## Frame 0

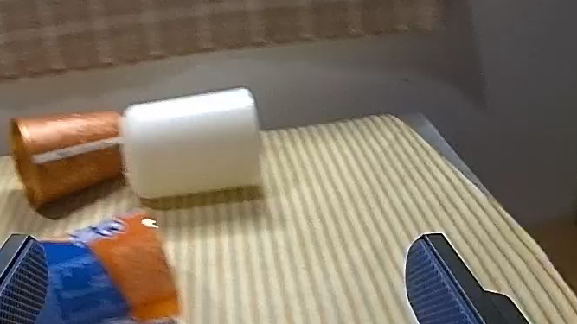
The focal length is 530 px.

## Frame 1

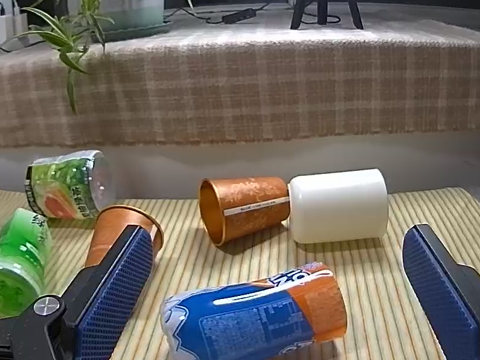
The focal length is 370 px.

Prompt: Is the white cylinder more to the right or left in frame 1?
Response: right

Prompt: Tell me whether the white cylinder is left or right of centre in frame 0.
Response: left

